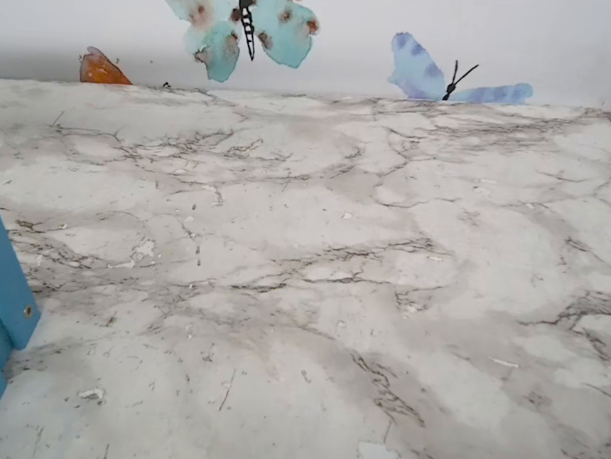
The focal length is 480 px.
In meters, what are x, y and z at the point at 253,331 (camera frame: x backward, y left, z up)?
(-0.241, 0.028, -0.048)

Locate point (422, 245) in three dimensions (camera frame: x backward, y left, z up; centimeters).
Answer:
(-29.8, -6.8, -0.9)

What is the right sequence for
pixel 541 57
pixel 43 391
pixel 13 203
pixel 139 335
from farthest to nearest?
1. pixel 541 57
2. pixel 13 203
3. pixel 139 335
4. pixel 43 391

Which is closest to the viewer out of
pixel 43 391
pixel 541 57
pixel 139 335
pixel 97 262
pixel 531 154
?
pixel 43 391

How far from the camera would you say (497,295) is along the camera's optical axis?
0.898 ft

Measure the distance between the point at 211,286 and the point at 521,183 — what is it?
23.1 cm

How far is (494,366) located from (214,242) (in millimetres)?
161

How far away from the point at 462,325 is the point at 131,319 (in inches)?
6.70

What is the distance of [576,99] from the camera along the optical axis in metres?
0.485

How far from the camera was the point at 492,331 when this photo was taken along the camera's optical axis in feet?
0.835

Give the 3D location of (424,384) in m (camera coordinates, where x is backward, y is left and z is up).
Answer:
(-0.228, -0.053, -0.066)

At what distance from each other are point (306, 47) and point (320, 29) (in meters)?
0.020

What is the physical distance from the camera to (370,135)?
1.292 ft

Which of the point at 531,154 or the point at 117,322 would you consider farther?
the point at 531,154

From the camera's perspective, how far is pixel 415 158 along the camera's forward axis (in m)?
0.371

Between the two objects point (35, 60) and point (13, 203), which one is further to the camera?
point (35, 60)

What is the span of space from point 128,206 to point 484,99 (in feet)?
1.166

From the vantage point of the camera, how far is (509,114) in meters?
0.431

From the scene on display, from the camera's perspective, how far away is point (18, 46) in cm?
45.9

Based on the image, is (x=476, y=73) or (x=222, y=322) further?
(x=476, y=73)

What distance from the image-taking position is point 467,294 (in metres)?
0.272

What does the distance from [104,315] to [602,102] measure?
0.480 metres

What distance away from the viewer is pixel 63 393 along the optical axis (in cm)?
20.6
